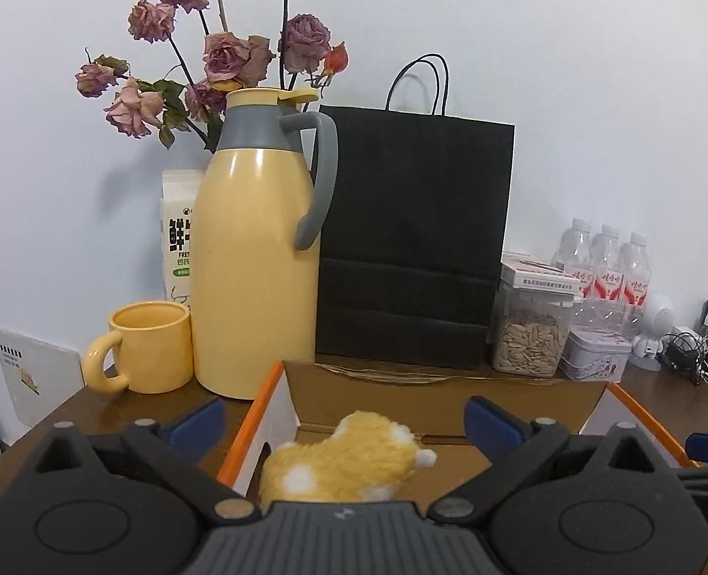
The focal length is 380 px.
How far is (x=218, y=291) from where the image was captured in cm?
34.0

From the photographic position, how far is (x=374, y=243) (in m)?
0.471

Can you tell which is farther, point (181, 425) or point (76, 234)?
point (76, 234)

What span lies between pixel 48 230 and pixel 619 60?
1205 millimetres

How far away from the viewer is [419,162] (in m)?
0.443

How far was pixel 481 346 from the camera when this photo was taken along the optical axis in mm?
476

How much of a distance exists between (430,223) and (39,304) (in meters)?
0.890

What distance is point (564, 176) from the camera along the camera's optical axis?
1.716 ft

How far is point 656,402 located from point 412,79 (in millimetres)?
609

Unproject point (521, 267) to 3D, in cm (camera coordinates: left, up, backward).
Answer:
(-21.2, 2.7, -44.1)

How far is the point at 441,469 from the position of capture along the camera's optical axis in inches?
11.21

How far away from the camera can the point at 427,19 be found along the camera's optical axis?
0.482m

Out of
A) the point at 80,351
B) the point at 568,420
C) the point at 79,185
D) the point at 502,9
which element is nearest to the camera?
the point at 568,420

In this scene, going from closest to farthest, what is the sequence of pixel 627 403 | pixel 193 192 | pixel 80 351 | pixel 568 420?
pixel 627 403
pixel 568 420
pixel 193 192
pixel 80 351

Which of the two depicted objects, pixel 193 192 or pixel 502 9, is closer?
pixel 193 192

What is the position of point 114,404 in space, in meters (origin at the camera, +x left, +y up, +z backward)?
(0.246, -0.118, -0.315)

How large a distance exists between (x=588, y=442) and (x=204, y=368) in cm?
36.2

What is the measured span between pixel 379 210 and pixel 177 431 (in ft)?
1.306

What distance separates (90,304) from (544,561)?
0.850 m

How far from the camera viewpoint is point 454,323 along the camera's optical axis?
0.476m

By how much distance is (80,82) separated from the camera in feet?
1.189

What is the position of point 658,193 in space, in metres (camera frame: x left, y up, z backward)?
(-0.557, 0.181, -0.503)

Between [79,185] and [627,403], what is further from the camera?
[79,185]
